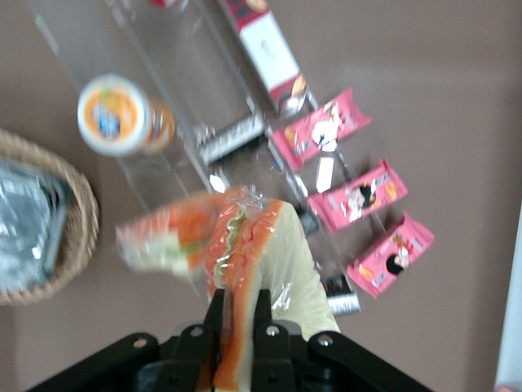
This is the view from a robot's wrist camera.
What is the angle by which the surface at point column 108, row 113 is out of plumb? approx. 89°
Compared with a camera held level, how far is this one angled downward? approx. 84°
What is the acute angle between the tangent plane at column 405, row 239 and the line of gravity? approx. 87°
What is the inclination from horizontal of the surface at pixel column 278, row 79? approx. 2°
